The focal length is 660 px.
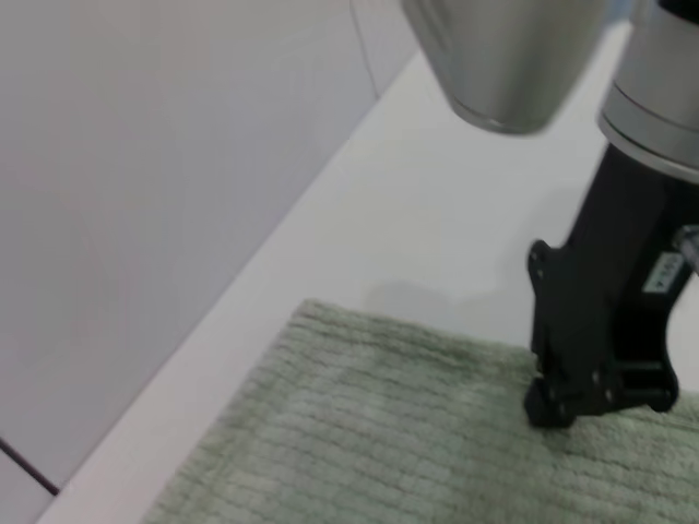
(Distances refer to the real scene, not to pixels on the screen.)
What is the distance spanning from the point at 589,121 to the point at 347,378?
0.853ft

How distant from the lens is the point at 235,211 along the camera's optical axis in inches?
17.80

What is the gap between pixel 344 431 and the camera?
0.343m

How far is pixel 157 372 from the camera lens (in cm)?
42.2

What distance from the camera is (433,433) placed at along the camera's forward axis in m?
0.329

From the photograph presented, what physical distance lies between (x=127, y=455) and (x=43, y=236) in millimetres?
134

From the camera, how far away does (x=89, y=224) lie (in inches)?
14.12

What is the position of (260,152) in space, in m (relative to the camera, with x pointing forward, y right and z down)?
(0.462, -0.056, -0.079)

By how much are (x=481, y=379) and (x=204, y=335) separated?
0.185 metres

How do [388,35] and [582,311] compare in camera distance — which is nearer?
[582,311]

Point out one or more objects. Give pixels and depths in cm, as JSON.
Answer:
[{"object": "towel", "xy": [382, 438], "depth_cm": 33.5}, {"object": "wall", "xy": [132, 218], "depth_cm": 38.2}]

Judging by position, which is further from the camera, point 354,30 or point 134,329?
point 354,30

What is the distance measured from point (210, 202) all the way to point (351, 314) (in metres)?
0.120

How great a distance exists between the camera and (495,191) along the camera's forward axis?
1.480 feet

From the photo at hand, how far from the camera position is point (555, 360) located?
281mm

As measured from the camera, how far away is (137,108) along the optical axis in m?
0.368

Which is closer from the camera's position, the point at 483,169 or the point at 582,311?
the point at 582,311

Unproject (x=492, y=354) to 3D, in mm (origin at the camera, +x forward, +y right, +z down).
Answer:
(349, 79, 46)
